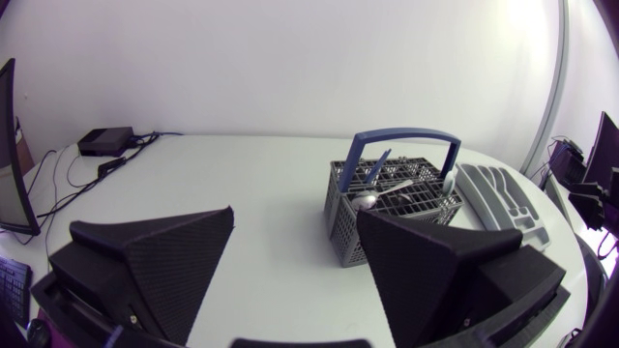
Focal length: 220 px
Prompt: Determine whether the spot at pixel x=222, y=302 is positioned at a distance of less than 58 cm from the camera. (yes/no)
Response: Yes.

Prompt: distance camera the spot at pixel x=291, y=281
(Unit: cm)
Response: Depth: 30.2 cm.

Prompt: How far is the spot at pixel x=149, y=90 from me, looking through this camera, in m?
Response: I'd estimate 0.584 m.

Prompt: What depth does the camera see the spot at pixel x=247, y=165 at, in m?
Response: The spot at pixel x=247, y=165 sits about 0.557 m away.

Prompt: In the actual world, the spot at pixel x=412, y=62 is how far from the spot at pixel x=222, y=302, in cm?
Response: Roughly 78.6 cm.

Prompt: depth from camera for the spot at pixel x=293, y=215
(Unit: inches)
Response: About 16.8 in from the camera.

